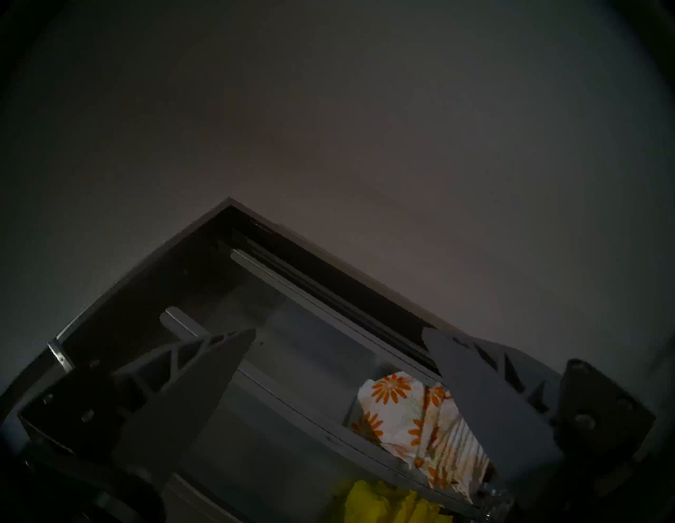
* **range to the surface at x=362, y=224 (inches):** 19.0
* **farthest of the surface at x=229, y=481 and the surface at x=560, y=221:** surface at x=560, y=221
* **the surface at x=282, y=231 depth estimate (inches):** 13.8
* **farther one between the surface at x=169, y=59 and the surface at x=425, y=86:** surface at x=169, y=59
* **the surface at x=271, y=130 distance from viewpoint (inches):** 22.1
